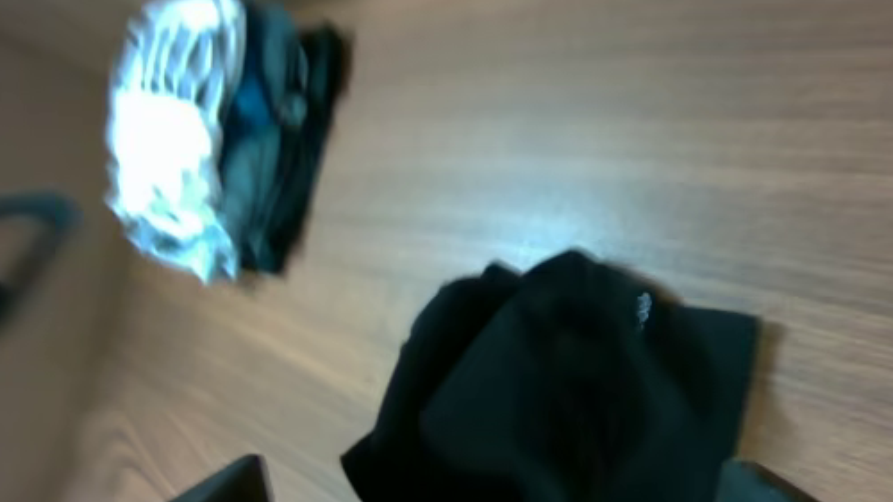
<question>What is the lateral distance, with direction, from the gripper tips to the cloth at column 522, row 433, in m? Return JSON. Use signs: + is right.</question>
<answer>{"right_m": 0.006}</answer>
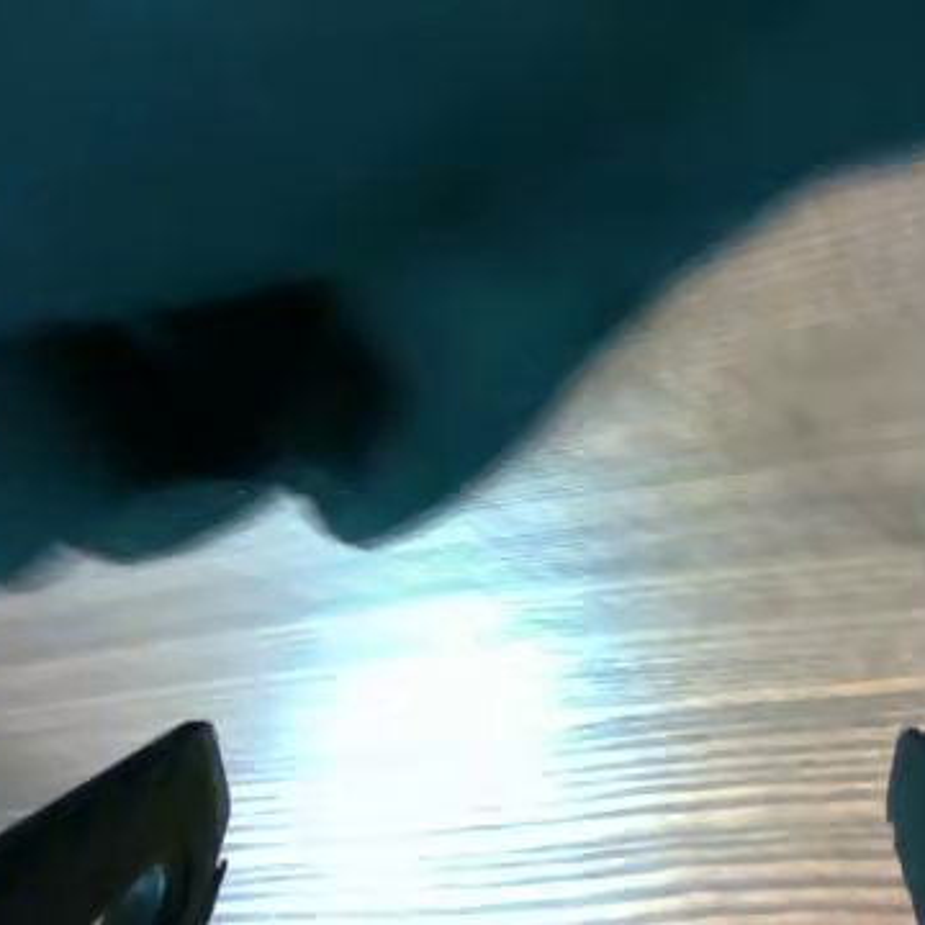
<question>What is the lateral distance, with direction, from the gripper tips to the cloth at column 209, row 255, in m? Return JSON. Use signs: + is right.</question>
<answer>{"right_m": -0.073}</answer>
